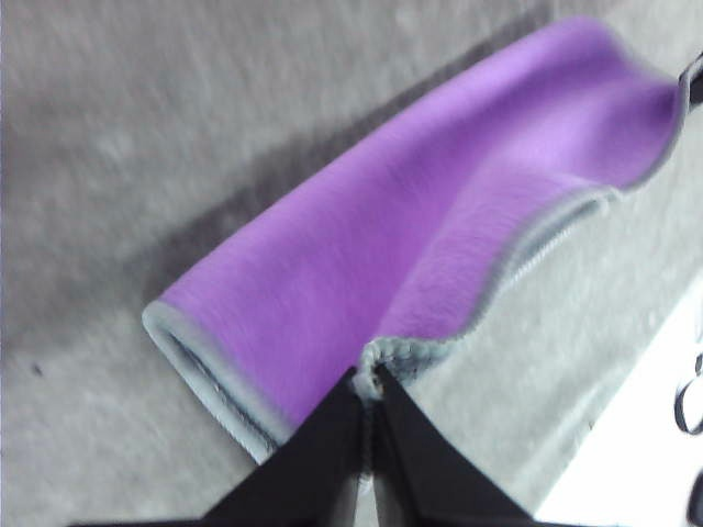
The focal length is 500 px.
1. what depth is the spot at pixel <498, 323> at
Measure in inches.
Approximately 10.7 inches.
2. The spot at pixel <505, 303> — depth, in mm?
275 millimeters, roughly.
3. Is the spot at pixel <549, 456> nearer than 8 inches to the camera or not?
No.
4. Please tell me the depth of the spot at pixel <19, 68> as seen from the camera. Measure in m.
Roughly 0.133 meters from the viewpoint.
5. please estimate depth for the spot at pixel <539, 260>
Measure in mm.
Estimated at 290 millimeters.
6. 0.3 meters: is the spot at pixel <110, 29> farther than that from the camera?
No.
